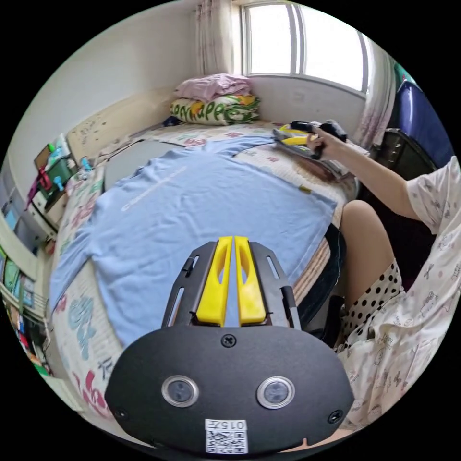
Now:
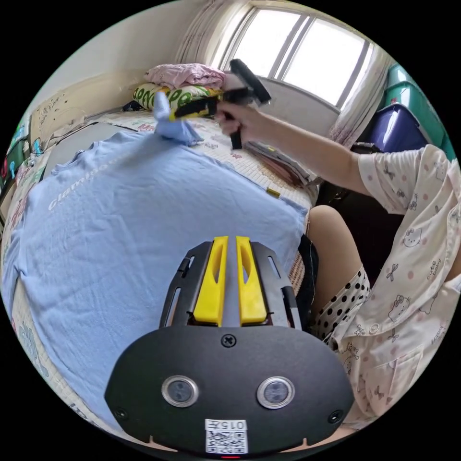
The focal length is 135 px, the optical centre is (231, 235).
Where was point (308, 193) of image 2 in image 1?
[343, 187]
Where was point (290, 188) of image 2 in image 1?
[324, 184]
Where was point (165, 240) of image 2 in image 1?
[220, 228]
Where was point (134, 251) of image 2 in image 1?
[199, 235]
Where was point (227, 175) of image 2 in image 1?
[265, 179]
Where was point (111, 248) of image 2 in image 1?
[182, 233]
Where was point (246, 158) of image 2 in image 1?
[282, 161]
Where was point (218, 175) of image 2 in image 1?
[257, 179]
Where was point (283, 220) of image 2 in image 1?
[312, 212]
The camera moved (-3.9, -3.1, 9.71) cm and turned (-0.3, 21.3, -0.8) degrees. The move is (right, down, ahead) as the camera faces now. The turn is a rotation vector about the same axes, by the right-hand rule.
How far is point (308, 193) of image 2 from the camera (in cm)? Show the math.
In image 1: (343, 187)
Lens distortion: too large to triangulate
Estimated depth ~ 58.2 cm
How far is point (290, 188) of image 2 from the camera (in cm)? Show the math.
In image 1: (324, 184)
Lens distortion: too large to triangulate
Estimated depth ~ 52.0 cm
